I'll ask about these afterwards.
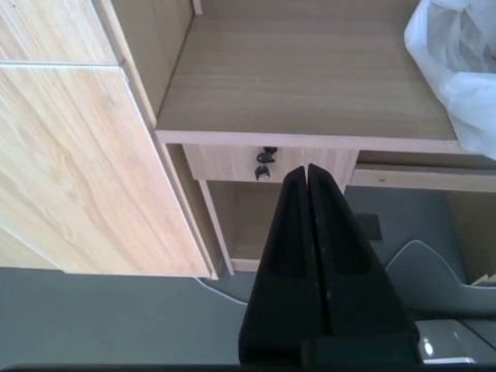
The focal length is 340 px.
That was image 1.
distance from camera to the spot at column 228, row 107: 51.0 centimeters
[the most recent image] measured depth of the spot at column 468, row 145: 44.6 centimeters
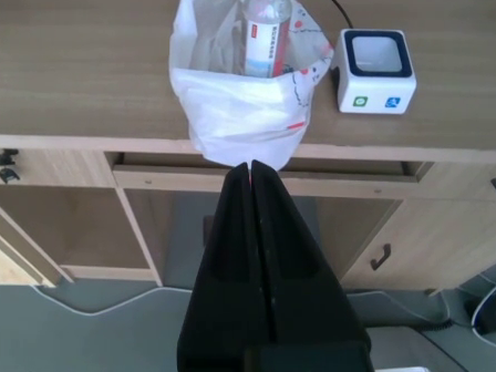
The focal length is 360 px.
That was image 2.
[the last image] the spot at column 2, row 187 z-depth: 66.1 centimeters
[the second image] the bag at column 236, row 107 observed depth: 41.1 centimeters
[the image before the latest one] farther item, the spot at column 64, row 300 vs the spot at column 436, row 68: the spot at column 64, row 300
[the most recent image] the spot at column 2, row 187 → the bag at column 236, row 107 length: 53.8 centimeters
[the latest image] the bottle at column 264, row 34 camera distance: 40.0 centimeters
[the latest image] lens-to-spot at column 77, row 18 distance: 61.5 centimeters
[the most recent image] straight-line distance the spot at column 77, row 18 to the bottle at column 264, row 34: 40.8 centimeters
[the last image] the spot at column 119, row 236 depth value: 99.2 centimeters
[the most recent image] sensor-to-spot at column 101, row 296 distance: 100.1 centimeters
